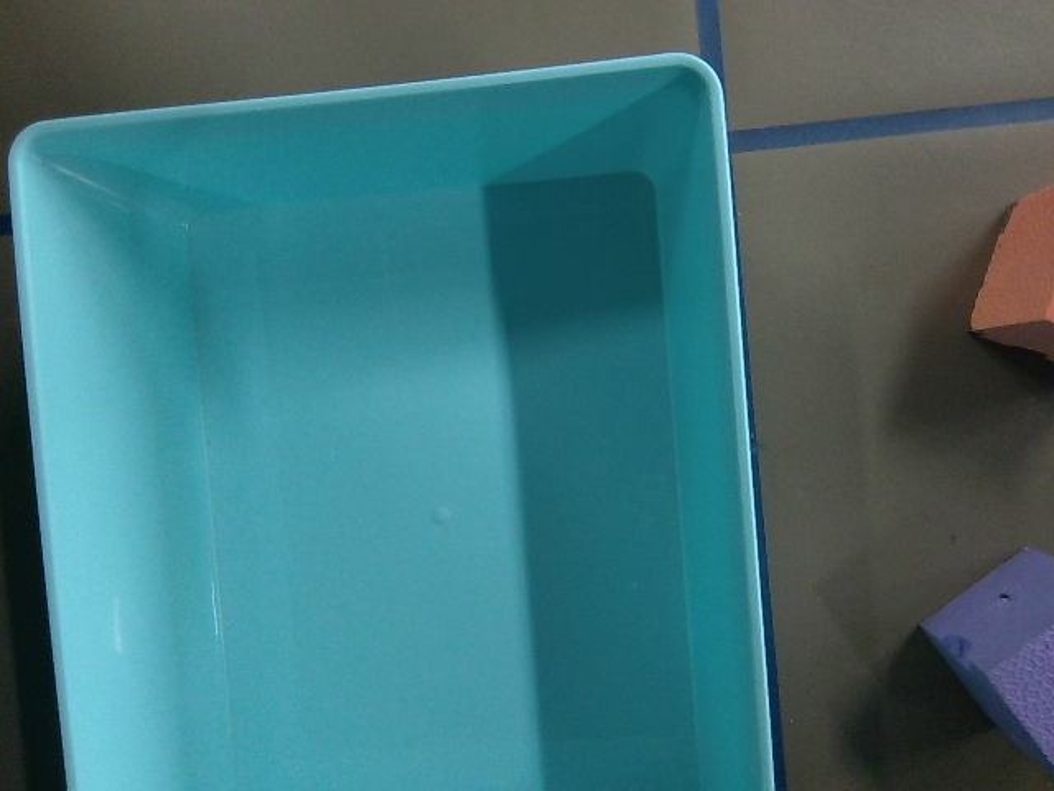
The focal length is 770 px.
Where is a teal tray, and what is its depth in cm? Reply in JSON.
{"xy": [386, 355], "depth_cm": 35.8}
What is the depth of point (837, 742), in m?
0.353
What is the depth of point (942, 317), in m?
0.344
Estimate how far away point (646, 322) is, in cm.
35.1
